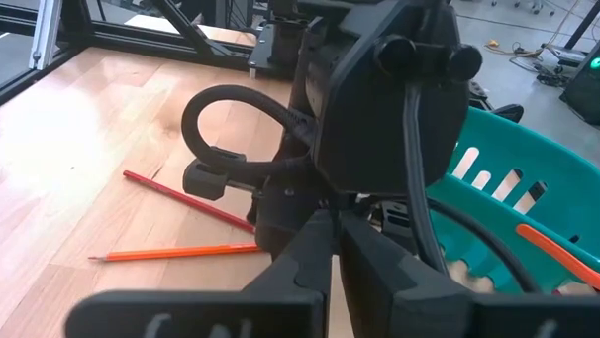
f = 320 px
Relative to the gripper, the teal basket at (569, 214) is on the right.
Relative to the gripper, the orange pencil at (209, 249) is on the left.
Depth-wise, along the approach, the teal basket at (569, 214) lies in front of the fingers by 8.4 in.
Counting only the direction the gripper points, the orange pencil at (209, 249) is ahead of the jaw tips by 6.3 in.
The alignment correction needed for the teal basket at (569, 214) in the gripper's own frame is 11.1 in right and 4.0 in down.
